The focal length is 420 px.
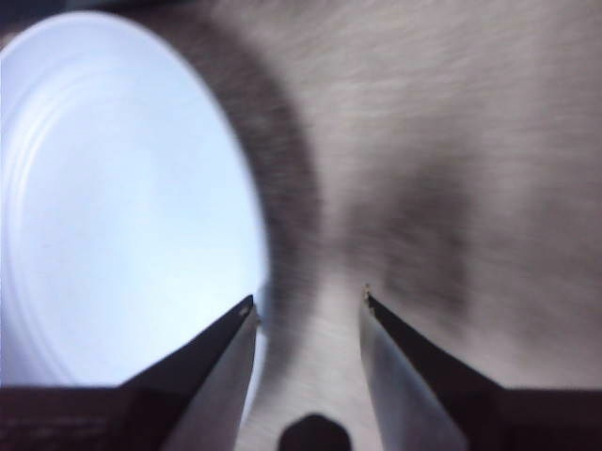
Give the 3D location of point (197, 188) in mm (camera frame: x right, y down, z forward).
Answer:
(-48, -15, 181)

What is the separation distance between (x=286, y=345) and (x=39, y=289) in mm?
147

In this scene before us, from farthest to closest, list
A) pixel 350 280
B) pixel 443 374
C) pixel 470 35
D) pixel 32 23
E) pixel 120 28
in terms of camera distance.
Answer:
pixel 32 23 → pixel 120 28 → pixel 350 280 → pixel 470 35 → pixel 443 374

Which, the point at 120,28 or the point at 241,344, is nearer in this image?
the point at 241,344

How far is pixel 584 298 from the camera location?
0.12 meters

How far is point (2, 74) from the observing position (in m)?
0.21

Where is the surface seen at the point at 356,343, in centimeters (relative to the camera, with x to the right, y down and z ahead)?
(1.7, 4.3, 15.2)

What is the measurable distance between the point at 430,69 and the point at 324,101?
1.48 inches

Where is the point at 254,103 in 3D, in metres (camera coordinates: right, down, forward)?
(-0.022, -0.048, 0.169)

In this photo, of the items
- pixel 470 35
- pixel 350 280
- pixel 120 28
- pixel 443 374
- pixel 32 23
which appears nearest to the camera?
pixel 443 374

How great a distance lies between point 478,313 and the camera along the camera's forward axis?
0.434 ft

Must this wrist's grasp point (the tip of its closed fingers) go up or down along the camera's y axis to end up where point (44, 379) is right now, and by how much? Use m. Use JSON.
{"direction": "down", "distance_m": 0.050}

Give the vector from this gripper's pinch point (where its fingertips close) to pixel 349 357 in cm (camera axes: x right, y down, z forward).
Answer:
(1.4, 1.9, 3.0)

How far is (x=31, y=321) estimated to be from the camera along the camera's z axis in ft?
0.74

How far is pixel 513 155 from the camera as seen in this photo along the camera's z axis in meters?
0.13

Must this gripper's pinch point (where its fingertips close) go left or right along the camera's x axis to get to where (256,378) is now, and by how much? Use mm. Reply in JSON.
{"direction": "left", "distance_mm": 22}

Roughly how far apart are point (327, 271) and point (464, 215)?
0.05m

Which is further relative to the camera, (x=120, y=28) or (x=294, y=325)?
(x=120, y=28)

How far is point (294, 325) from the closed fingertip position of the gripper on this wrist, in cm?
4.2

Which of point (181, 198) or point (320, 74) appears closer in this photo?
point (320, 74)

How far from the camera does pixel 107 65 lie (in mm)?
192

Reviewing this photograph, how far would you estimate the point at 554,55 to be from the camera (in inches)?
4.78

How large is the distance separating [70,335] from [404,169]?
0.19 metres

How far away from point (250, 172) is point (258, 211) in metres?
0.02

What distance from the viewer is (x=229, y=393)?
96 millimetres

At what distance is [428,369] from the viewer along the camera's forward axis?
86 mm

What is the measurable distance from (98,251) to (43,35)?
104mm
